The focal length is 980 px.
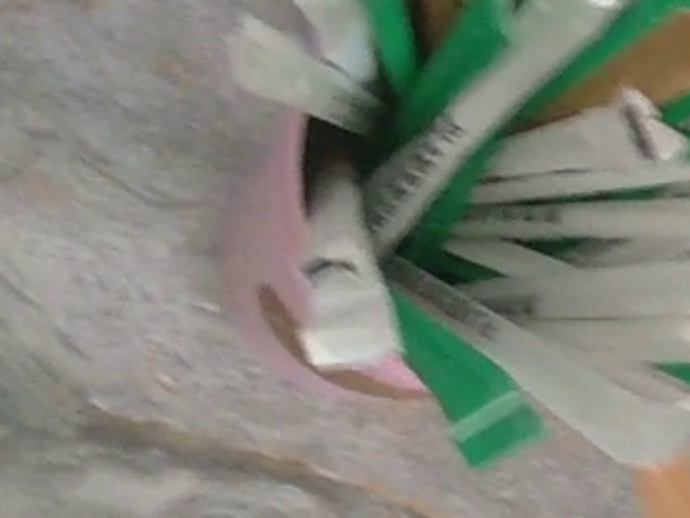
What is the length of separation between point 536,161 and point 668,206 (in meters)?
0.032

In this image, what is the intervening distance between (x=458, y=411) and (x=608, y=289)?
0.232 ft

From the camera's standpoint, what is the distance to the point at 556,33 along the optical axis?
17.7 cm

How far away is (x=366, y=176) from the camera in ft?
0.841

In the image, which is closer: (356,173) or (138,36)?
(356,173)

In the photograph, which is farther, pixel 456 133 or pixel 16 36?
pixel 16 36

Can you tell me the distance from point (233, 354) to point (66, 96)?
0.354 ft

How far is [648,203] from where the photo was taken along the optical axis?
0.713ft

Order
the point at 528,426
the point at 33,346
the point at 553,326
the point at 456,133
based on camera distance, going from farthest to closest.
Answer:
the point at 33,346 > the point at 553,326 > the point at 456,133 > the point at 528,426

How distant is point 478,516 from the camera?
378 mm

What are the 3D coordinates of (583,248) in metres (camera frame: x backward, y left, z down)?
(-0.250, -0.062, -0.003)

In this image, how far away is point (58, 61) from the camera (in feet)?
1.219

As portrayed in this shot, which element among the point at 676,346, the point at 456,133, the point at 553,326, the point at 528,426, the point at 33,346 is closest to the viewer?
the point at 528,426

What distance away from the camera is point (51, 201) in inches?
14.32

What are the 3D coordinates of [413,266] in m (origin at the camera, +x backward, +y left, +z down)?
(-0.266, -0.019, 0.002)

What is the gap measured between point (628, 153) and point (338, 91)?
0.072 meters

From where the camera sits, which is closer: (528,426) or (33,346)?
(528,426)

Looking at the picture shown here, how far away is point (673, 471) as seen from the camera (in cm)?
17.5

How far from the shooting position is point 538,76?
0.191 m

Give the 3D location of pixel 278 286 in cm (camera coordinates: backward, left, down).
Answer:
(-27.4, 1.7, 0.8)

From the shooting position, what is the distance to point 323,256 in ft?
0.588

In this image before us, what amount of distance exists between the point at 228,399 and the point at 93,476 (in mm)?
51

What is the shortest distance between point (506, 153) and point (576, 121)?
0.041m
